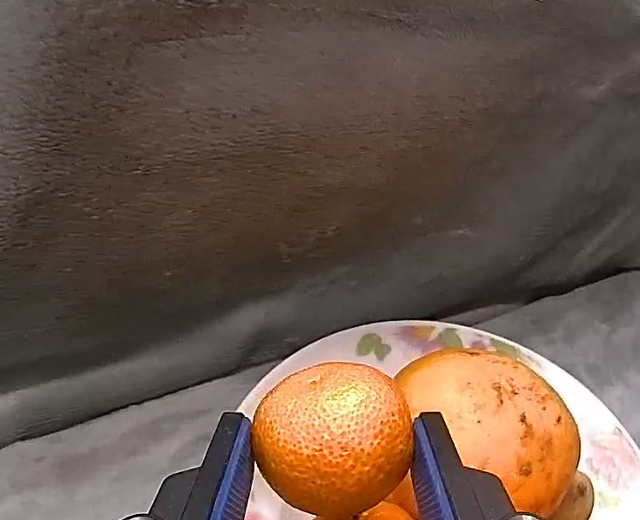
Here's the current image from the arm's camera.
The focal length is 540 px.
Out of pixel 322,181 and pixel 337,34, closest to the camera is pixel 337,34.
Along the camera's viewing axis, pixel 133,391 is 194 millimetres out.
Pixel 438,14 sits 147 millimetres from the camera.
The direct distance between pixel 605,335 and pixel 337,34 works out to 249 millimetres.
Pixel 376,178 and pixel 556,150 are 95 millimetres apart.
